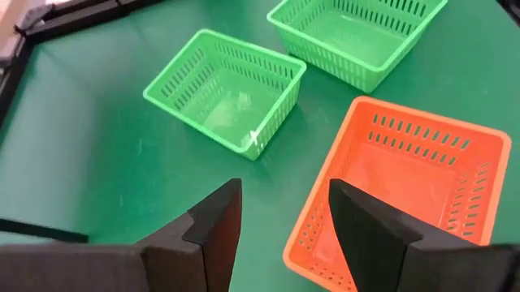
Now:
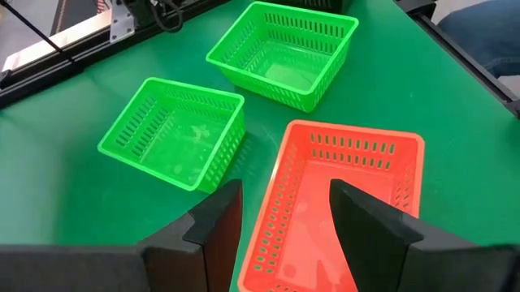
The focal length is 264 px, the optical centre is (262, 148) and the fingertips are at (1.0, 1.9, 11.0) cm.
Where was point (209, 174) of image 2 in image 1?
[258, 139]
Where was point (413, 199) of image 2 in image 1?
[489, 201]
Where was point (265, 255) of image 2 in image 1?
[309, 230]
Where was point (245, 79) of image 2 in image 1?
[305, 45]
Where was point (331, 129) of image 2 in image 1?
[399, 112]
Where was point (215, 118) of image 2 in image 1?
[265, 84]
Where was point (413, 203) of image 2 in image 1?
[489, 205]
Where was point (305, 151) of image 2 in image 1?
[362, 132]
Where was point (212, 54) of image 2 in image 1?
[274, 14]
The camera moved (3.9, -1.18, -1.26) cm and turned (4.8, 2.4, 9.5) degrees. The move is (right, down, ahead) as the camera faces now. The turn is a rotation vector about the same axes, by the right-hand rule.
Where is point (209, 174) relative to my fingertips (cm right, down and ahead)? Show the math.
Same point in image 1: (258, 139)
Lens distortion: small
Without the rotation = (258, 139) rotated by (-4.8, -2.4, -9.5) degrees = (247, 163)
Parallax in x = 247 − 209 = 38 px
Pixels from centre = 247 − 262 = -15 px
Depth = (focal length × move right − pixels from centre × move ahead) / parallax = (264 × 3.9 − (-15) × (-1.26)) / 38 = (1029.6 − 18.9) / 38 = 1010.7 / 38 = 26.6 cm
Right of the camera = (x − centre x) × depth / focal length = (209 − 262) × 26.6 / 264 = -5.3 cm
Down from the camera = (y − centre y) × depth / focal length = (174 − 148) × 26.6 / 264 = 2.6 cm
From the fingertips = (right, down, depth) − fingertips = (-5.3, 2.6, 26.6) − (1.0, 1.9, 11.0) = (-6.3, 0.7, 15.6) cm
Between the fingers? no
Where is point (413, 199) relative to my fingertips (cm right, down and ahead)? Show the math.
Same point in image 1: (489, 201)
Lens distortion: small
Without the rotation = (489, 201) rotated by (-4.8, -2.4, -9.5) degrees = (481, 185)
Parallax in x = 481 − 413 = 68 px
Pixels from centre = 481 − 262 = 219 px
Depth = (focal length × move right − pixels from centre × move ahead) / parallax = (264 × 3.9 − 219 × (-1.26)) / 68 = (1029.6 − (-275.94)) / 68 = 1305.54 / 68 = 19.2 cm
Right of the camera = (x − centre x) × depth / focal length = (413 − 262) × 19.2 / 264 = 11.0 cm
Down from the camera = (y − centre y) × depth / focal length = (199 − 148) × 19.2 / 264 = 3.7 cm
From the fingertips = (right, down, depth) − fingertips = (11.0, 3.7, 19.2) − (1.0, 1.9, 11.0) = (10.0, 1.8, 8.2) cm
Between the fingers? no
